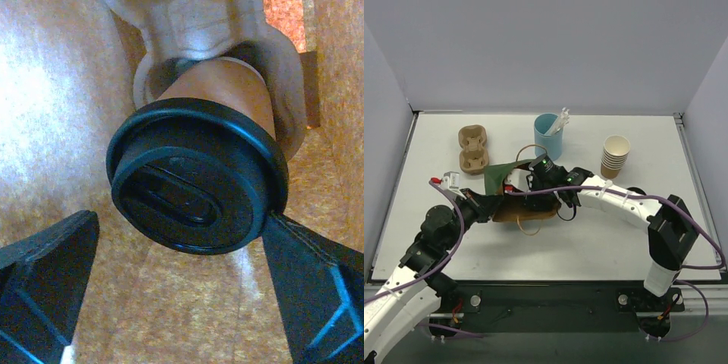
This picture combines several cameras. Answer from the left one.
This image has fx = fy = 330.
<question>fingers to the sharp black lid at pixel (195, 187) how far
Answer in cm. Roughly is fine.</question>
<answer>2 centimeters</answer>
